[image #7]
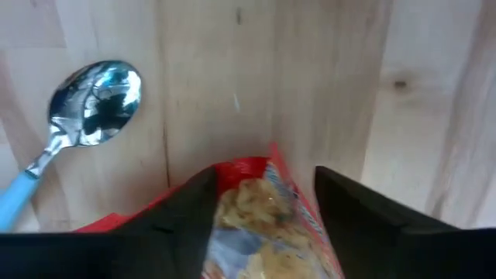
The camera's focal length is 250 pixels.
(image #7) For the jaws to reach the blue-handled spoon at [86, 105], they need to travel 7.8 cm to the left, 3.2 cm up and 0.7 cm forward.
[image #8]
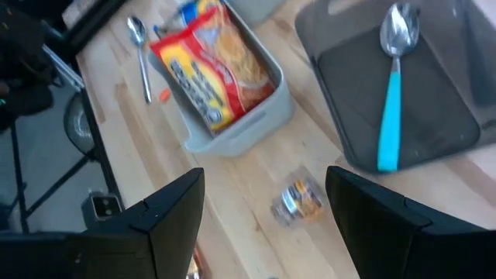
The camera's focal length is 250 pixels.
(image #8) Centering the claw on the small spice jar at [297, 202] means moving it 4.2 cm to the right and 9.9 cm down.
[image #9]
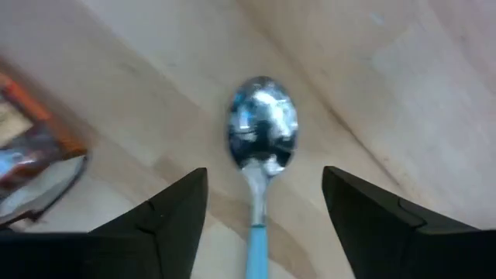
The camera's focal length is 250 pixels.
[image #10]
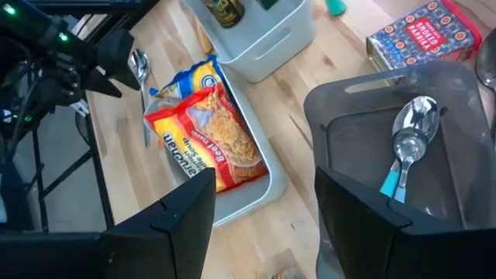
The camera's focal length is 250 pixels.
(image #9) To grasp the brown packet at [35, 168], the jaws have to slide left.
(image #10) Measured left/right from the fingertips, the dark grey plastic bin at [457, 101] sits 21.3 cm to the right.
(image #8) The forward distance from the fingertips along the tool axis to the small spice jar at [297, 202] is 12.8 cm.
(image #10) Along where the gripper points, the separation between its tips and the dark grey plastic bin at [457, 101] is 16.7 cm.
